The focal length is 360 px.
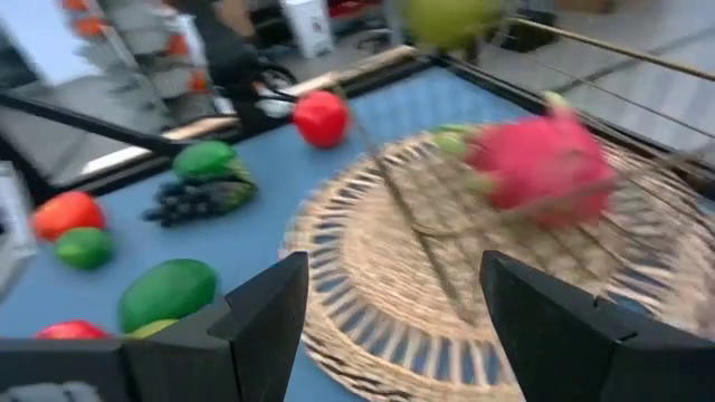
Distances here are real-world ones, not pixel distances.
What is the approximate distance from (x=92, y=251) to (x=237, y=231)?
0.572ft

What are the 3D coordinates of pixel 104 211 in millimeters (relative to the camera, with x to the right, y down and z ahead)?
(-358, 14, 504)

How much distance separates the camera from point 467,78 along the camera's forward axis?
59.2cm

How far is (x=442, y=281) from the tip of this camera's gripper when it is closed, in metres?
0.201

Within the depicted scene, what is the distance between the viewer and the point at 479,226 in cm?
33.1

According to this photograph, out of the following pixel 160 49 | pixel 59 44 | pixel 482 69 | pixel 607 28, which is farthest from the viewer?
pixel 59 44

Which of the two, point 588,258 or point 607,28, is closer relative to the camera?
point 588,258

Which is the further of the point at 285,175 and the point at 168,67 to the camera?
the point at 168,67

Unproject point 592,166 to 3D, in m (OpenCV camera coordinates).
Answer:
(0.159, -0.024, 0.243)

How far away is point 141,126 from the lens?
2370 mm

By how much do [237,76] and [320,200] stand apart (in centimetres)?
28.4

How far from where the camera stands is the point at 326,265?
1.138 ft

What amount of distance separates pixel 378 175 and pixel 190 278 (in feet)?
0.769

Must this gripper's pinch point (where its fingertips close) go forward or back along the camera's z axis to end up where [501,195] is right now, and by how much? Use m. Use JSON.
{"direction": "forward", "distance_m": 0.178}

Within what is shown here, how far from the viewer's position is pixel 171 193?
46.4 centimetres

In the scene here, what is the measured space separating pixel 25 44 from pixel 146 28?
9.268 ft

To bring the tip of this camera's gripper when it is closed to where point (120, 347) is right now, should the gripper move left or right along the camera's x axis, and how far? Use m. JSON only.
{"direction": "left", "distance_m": 0.034}

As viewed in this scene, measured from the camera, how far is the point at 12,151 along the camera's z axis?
532mm

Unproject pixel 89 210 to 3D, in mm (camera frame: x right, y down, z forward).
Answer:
(-354, 11, 472)

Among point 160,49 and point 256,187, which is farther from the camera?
point 160,49

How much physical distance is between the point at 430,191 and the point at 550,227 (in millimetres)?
125

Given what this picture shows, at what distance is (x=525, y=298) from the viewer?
8.1 cm

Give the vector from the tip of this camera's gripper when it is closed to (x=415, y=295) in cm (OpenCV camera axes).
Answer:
(3.5, 5.8, 18.5)

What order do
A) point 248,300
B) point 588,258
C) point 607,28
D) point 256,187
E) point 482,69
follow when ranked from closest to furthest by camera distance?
point 248,300 < point 588,258 < point 256,187 < point 482,69 < point 607,28

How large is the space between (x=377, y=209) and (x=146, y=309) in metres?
0.232

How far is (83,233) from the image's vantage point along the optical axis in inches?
16.95

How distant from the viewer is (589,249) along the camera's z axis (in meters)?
0.285
